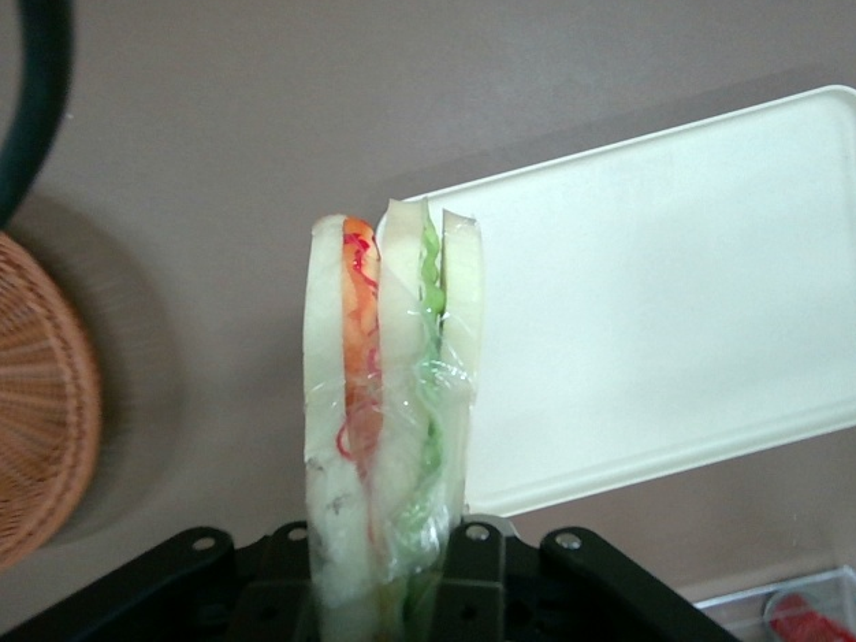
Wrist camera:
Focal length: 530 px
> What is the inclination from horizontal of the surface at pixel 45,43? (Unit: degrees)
0
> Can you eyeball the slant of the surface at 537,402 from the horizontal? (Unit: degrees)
1
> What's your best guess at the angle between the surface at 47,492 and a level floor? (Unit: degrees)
50
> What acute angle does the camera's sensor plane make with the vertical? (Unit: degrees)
80
